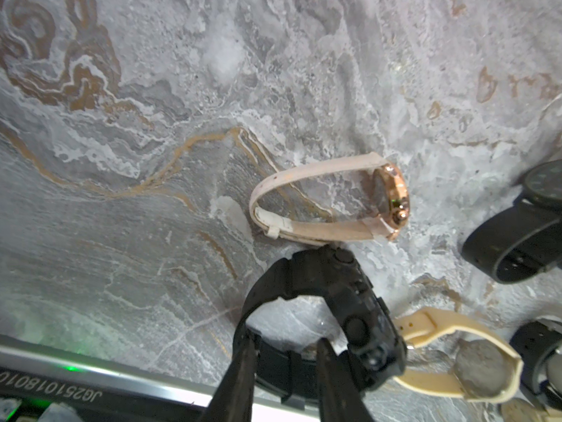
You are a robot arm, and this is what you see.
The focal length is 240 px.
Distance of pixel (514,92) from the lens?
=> 0.131 m
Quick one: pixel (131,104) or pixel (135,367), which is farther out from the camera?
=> pixel (135,367)
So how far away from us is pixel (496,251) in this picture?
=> 0.123 m
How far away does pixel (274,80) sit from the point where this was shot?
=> 0.109 m
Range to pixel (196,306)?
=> 0.122 m
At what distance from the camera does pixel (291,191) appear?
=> 0.120 m
